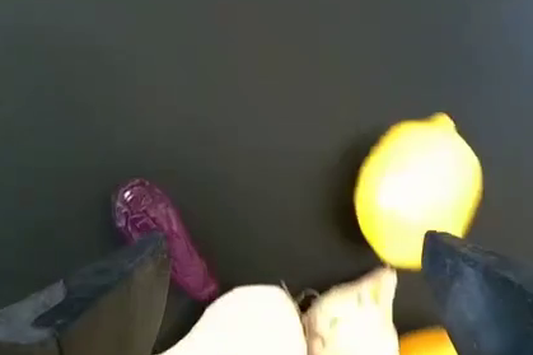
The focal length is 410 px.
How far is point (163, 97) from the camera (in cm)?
16.4
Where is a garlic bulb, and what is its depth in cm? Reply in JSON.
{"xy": [353, 341], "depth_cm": 15.2}
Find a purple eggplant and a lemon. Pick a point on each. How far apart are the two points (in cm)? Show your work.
Purple eggplant: pixel (146, 214), depth ≈ 14.9 cm
Lemon: pixel (417, 191), depth ≈ 16.0 cm
Offset in the image plane ≈ 10.3 cm
Depth offset = 16.0 - 14.9 = 1.1 cm
Total distance = √(offset in the image plane² + depth offset²) = √(10.3² + 1.1²) = 10.4 cm
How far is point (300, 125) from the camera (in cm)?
18.5
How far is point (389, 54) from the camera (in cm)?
20.4
